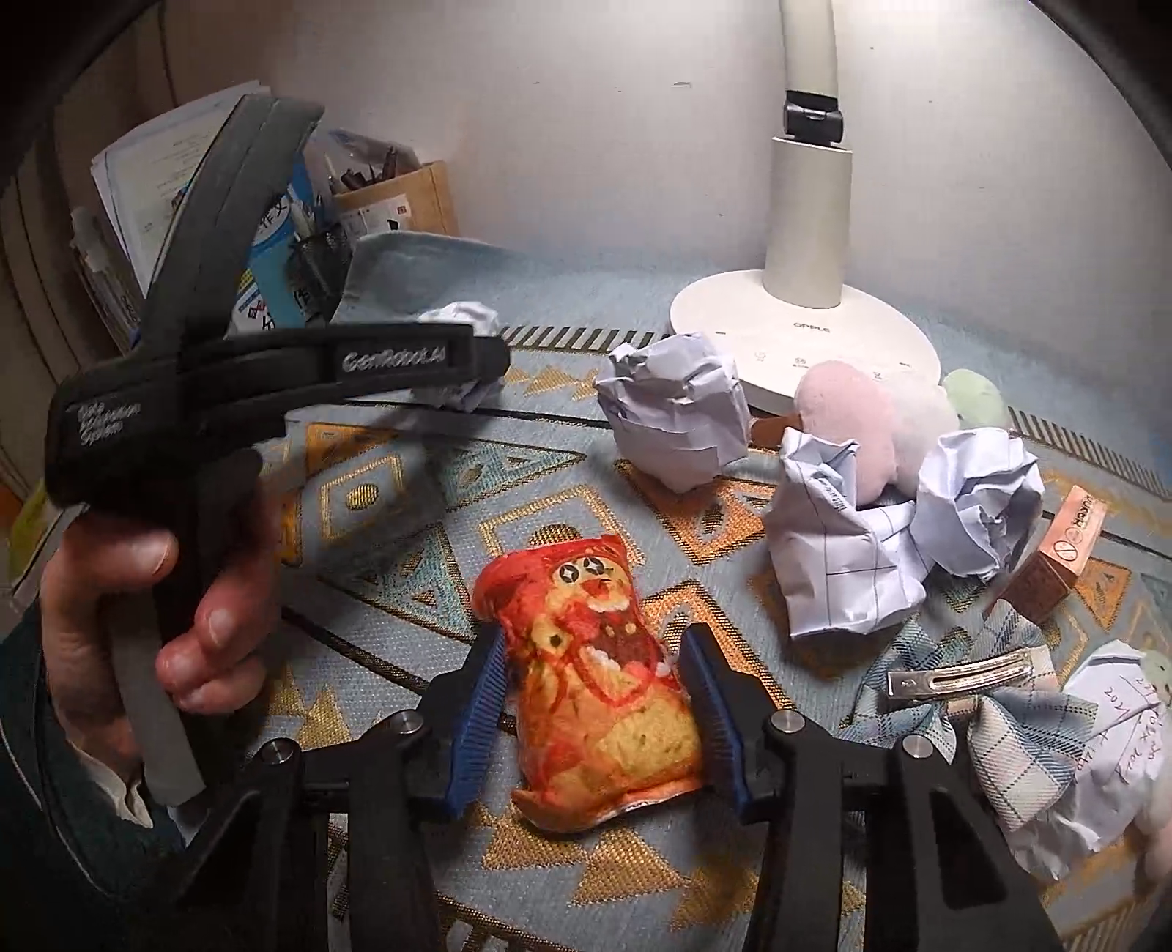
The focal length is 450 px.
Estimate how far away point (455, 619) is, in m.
0.143
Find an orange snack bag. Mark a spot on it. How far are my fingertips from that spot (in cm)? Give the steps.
Where the fingertips would meet: pixel (594, 642), depth ≈ 12.9 cm
Orange snack bag: pixel (608, 738), depth ≈ 9.3 cm
Forward = object depth − fingertip depth = 9.3 − 12.9 = -3.6 cm
Right of the fingertips ≈ 0.3 cm
Down from the fingertips ≈ 1.3 cm
Straight-line distance = √(forward² + right² + down²) = √((-3.6)² + 0.3² + 1.3²) = 3.8 cm
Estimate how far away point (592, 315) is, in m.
0.264
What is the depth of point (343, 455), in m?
0.210
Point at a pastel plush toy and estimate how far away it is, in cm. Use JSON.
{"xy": [840, 404], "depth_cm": 13.6}
